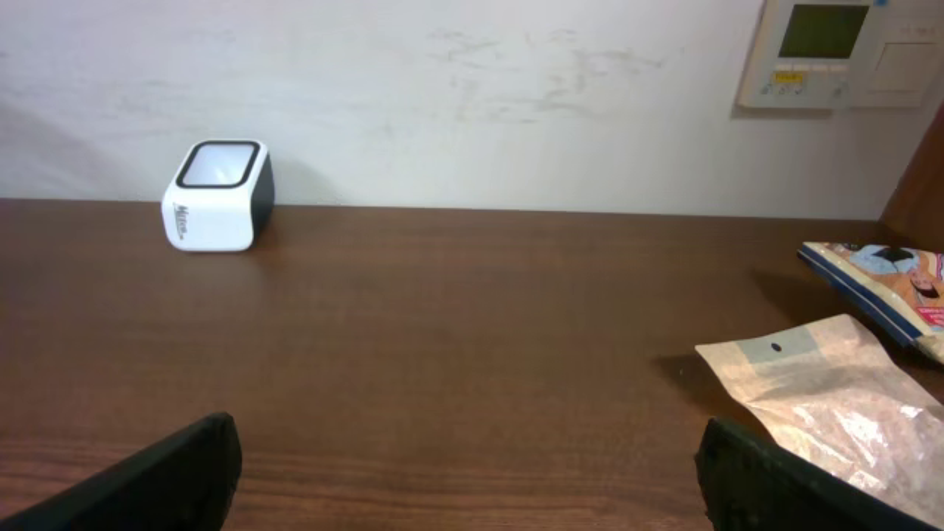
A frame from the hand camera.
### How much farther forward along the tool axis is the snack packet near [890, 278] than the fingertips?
25.6 cm.

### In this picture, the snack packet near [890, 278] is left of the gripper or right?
Right.

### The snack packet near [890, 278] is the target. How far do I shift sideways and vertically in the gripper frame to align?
Right: 32.2 cm, then down: 8.9 cm.

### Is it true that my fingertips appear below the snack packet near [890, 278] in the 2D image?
Yes.

